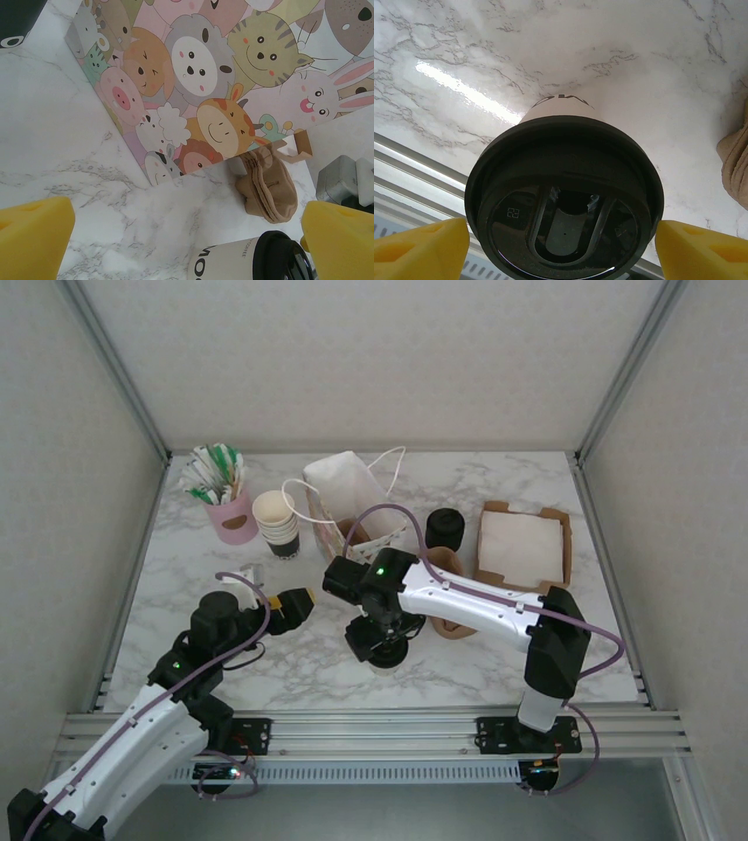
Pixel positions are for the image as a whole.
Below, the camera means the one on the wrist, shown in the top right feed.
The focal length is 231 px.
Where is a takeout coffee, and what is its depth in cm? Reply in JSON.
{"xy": [564, 175], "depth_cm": 7.5}
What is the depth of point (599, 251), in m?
0.096
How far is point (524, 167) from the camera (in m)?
0.080
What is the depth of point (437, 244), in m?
0.072
